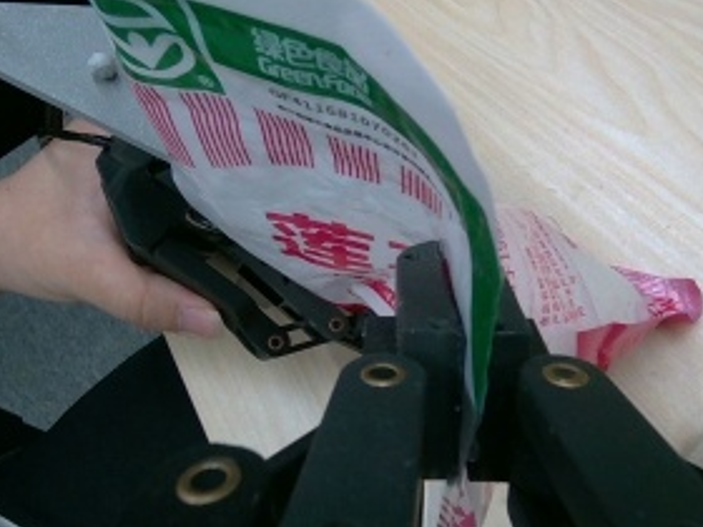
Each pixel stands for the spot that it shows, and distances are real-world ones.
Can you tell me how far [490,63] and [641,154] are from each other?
9.1 cm

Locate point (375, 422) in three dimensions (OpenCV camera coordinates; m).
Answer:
(0.003, 0.018, 0.062)

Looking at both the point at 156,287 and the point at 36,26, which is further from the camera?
the point at 156,287

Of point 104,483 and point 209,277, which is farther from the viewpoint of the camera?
point 104,483

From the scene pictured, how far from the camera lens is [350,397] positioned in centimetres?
6.7

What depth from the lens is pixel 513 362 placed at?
78 mm

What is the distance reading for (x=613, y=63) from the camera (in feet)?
0.824

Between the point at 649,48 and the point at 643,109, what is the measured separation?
3.5 cm

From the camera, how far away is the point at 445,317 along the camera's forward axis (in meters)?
0.083

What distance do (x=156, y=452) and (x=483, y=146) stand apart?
27.6 centimetres

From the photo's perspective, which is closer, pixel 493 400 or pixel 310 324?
pixel 493 400

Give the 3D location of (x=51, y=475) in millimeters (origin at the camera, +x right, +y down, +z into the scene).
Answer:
(-191, 136, 366)

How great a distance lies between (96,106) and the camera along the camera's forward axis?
0.407ft

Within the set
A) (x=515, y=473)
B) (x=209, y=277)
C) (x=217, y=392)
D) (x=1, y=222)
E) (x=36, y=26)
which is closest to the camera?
(x=515, y=473)

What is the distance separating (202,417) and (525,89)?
21.9cm

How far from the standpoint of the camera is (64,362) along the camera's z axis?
43.15 inches

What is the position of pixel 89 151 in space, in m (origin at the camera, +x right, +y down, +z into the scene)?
(-0.093, -0.040, 0.202)

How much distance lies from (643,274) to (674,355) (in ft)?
0.105

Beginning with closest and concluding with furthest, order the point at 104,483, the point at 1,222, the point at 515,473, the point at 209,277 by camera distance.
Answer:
1. the point at 515,473
2. the point at 209,277
3. the point at 1,222
4. the point at 104,483

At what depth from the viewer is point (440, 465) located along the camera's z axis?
0.267ft

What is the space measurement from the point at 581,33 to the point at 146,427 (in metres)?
0.352

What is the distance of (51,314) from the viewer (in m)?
1.153

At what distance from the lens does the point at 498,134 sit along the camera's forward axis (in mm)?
258
